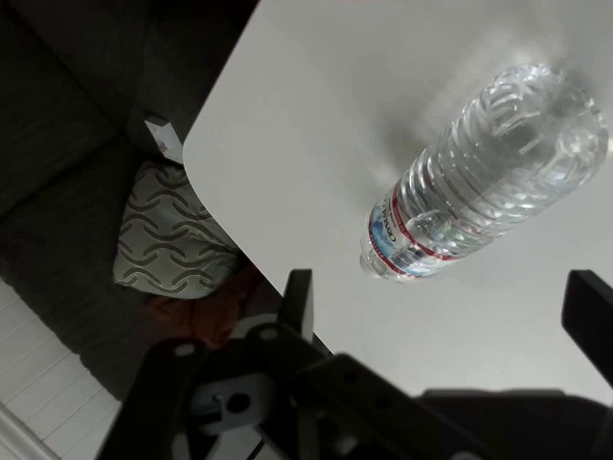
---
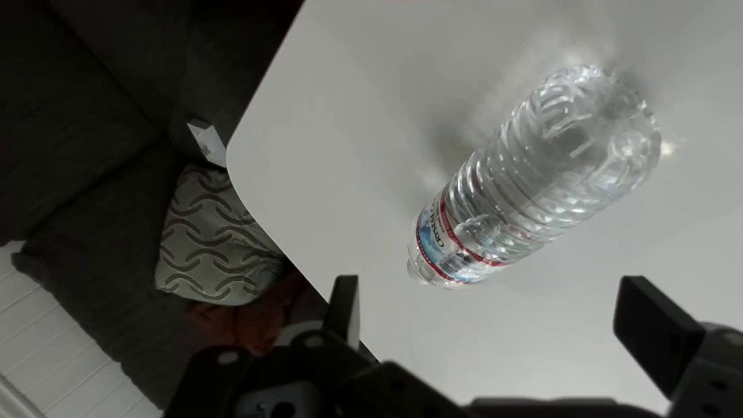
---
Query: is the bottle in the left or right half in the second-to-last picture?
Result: Right
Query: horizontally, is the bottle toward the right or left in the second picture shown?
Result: Right
